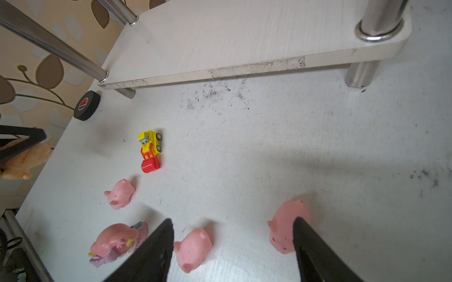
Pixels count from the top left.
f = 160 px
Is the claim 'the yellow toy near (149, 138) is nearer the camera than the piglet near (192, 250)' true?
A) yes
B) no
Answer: B
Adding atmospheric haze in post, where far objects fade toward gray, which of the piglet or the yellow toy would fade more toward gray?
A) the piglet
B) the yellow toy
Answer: B
